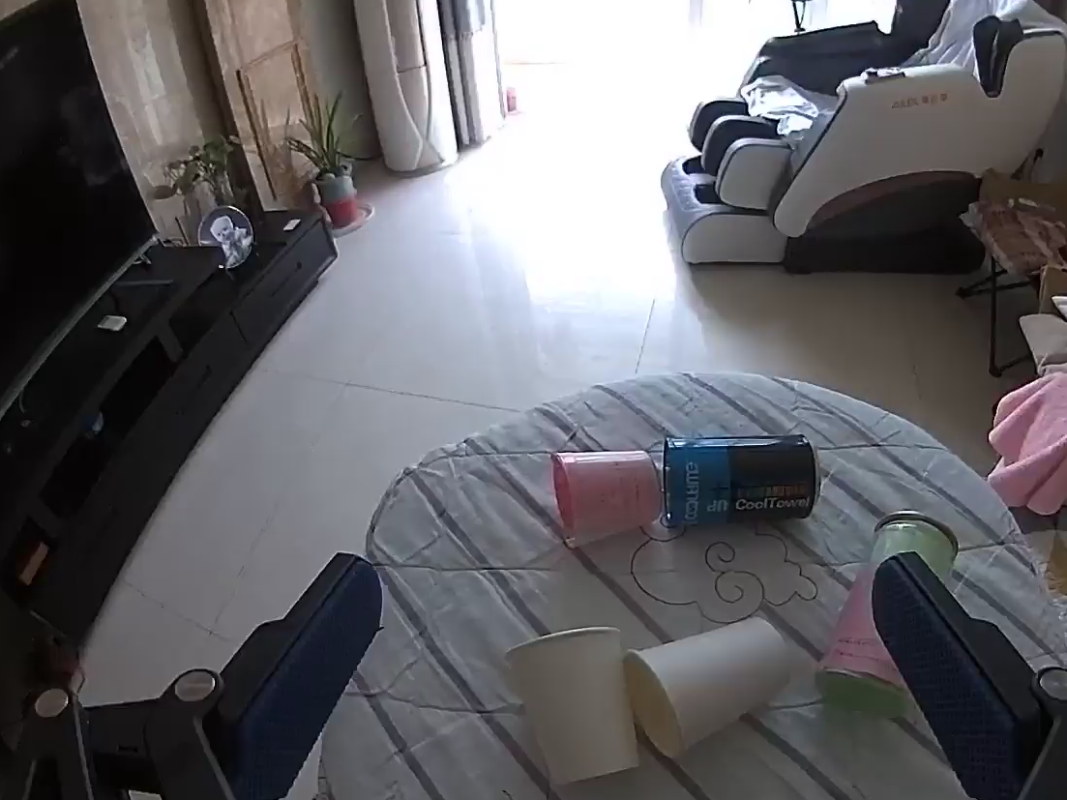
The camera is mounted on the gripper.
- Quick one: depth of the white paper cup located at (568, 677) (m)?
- about 0.308 meters
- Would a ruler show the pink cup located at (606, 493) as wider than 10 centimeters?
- no
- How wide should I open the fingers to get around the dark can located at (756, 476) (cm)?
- about 6.0 centimeters
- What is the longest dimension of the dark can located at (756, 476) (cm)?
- about 11.2 centimeters
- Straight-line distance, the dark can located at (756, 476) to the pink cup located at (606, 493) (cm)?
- about 10.7 centimeters
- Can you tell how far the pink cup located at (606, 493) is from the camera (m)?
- about 0.408 meters
